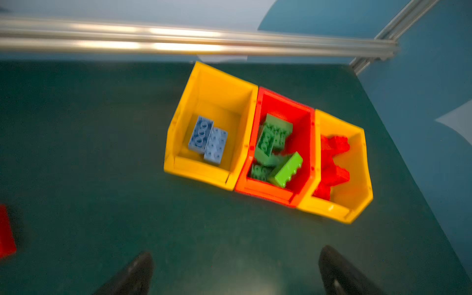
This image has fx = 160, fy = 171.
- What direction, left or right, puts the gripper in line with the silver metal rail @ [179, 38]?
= left
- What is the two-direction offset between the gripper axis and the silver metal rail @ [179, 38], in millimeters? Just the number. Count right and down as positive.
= -93, -141
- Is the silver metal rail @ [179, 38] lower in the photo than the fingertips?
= no
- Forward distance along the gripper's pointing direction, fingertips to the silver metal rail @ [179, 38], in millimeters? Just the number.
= 306
